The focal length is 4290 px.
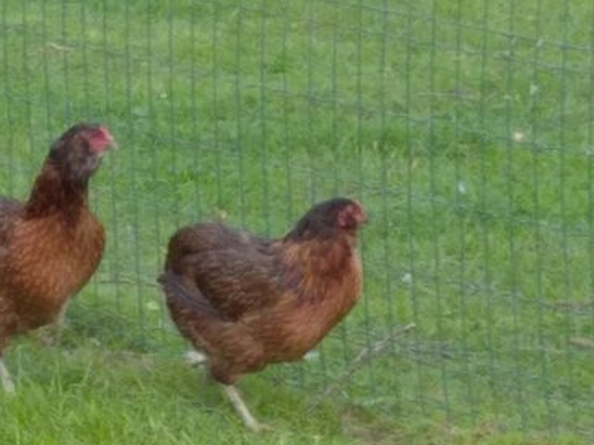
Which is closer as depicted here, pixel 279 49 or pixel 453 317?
pixel 453 317

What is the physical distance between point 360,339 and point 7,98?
2.81 metres

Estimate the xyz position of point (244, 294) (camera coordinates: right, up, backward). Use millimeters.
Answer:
(-157, -216, -12931)

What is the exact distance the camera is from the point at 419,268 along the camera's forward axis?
15.3m

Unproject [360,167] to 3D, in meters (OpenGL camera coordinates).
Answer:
(0.25, 0.22, -16.93)

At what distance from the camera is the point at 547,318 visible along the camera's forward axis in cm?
1458

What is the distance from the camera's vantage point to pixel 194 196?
16683 mm

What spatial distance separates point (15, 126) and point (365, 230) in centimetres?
260

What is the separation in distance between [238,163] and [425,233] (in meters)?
1.13

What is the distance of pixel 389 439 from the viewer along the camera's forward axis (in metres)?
12.7

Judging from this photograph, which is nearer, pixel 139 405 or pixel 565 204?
pixel 139 405

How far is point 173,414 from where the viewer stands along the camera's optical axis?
12.6 metres

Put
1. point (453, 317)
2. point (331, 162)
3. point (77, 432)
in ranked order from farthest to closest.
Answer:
point (331, 162) → point (453, 317) → point (77, 432)

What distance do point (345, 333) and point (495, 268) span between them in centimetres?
123

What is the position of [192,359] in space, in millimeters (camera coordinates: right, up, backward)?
(-332, -436, -13672)

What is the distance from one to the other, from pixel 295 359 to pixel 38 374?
833 millimetres

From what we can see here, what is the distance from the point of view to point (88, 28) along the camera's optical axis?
21.0 m

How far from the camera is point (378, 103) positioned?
60.7ft

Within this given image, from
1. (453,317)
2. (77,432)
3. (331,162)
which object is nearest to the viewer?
(77,432)

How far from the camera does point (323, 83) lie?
62.5ft

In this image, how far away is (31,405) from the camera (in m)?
12.5

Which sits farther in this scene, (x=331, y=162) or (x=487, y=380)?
(x=331, y=162)

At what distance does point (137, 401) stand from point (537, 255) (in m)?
2.77
